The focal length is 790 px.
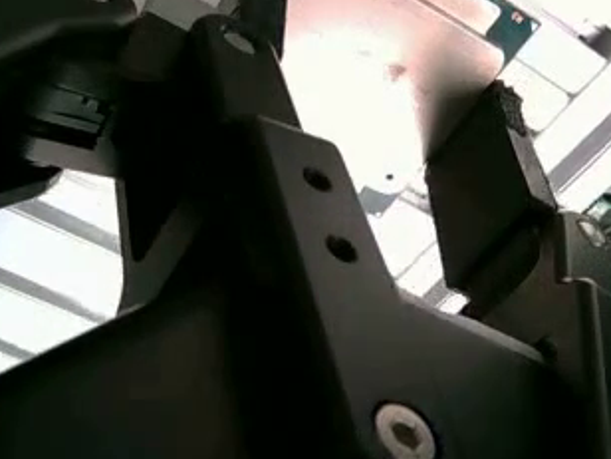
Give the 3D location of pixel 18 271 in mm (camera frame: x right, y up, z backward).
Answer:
(-111, -16, -305)

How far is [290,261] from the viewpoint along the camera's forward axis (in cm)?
7.8

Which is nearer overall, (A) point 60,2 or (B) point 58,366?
(B) point 58,366

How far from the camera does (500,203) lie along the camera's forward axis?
143 mm

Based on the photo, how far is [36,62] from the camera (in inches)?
3.91

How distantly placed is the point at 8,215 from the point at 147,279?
201 millimetres

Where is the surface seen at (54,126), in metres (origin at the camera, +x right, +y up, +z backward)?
(-0.034, 0.014, -0.108)

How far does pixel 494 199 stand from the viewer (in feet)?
0.475

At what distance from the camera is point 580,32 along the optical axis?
0.790ft

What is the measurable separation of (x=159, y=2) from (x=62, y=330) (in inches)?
9.10

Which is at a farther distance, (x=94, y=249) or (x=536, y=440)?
(x=94, y=249)

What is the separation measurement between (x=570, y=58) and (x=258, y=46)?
15.9 cm

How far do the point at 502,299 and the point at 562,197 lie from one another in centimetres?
15.5

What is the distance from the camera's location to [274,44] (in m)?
0.126

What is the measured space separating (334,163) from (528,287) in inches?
1.76

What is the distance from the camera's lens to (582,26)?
23.9 cm

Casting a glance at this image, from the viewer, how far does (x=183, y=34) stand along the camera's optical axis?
4.61 inches

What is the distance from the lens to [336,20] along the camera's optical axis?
14.6 centimetres

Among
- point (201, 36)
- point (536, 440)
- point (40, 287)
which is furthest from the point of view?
point (40, 287)

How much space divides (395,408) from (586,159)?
0.219m

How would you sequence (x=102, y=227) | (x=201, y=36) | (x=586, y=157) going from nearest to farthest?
(x=201, y=36) < (x=586, y=157) < (x=102, y=227)

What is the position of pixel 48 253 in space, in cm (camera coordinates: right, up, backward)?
(-9.7, -0.9, -29.9)

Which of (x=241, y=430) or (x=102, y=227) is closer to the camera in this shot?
(x=241, y=430)
